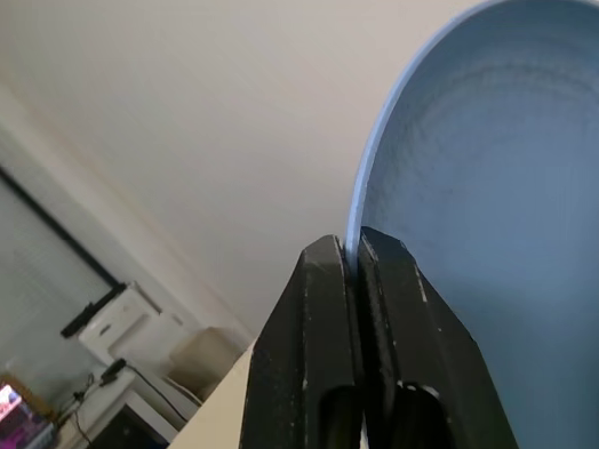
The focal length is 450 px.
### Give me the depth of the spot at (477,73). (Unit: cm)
Roughly 13.6cm.

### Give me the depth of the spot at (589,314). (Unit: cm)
Roughly 15.0cm.

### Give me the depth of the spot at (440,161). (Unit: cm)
Roughly 13.4cm.

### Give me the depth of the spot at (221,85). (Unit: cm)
Roughly 85.2cm.

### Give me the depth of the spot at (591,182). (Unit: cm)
Roughly 16.5cm.

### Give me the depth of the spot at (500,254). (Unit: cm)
Roughly 14.0cm.

